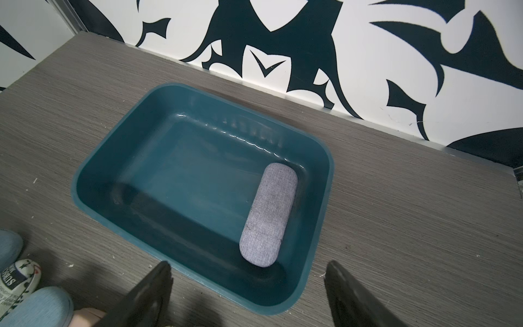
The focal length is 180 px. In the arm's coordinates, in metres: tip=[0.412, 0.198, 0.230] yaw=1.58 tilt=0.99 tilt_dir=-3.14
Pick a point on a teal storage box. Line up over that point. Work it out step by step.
Teal storage box: at (166, 183)
Going straight down, the gripper lands at: (252, 275)
Offset right in the picture: about -0.156 m
Offset up in the picture: about 0.134 m
Picture right, in the arm's axes = (cos(yaw), sin(yaw)) = (cos(1.58), sin(1.58)) = (-0.009, 1.000)
Picture up, in the arm's axes = (-sin(yaw), cos(yaw)) = (-1.000, -0.009)
Move = offset right * picture right + offset up * picture up = -0.156 * (-0.009, 1.000) + 0.134 * (-1.000, -0.009) = (-0.133, -0.157) m
Goal = tip + move = (0.412, 0.198) + (-0.133, -0.157) = (0.279, 0.041) m
Length of the move = sqrt((-0.133)^2 + (-0.157)^2) = 0.206 m
Lined up already (within 0.02 m)? 0.206 >= 0.02, so no
